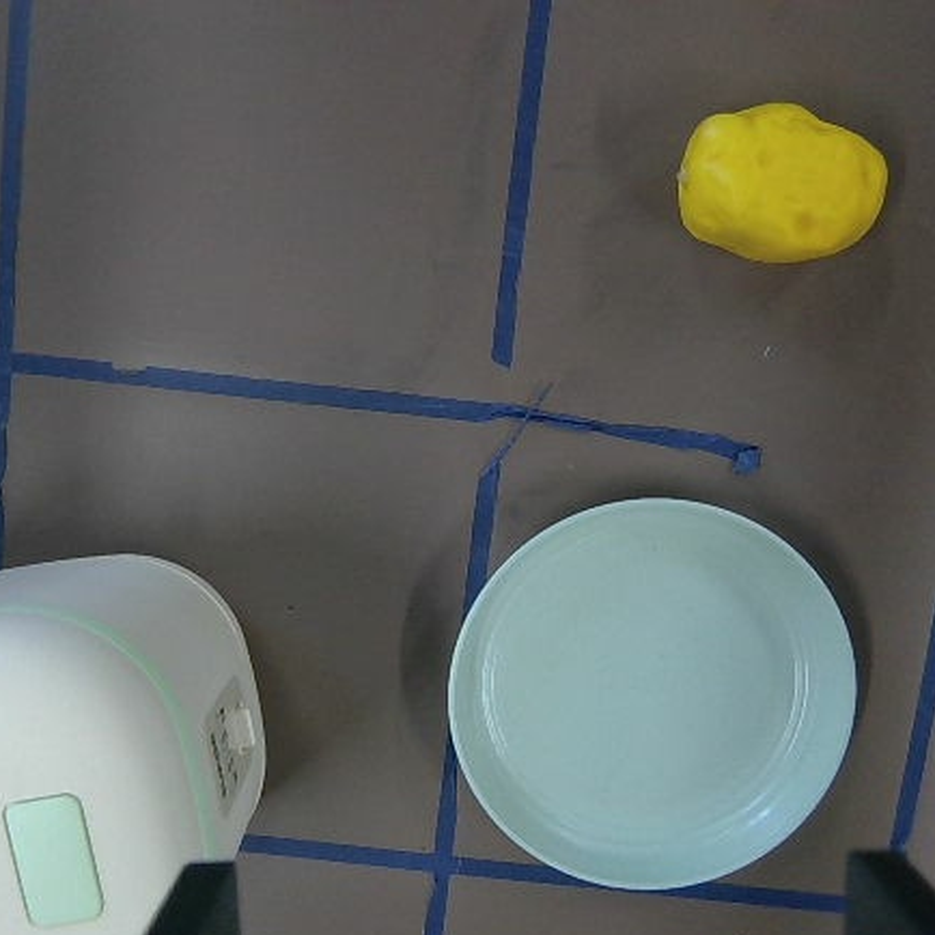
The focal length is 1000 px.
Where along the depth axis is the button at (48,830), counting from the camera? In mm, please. 330 millimetres
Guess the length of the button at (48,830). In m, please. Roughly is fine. 0.04 metres
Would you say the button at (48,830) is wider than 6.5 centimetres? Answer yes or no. No
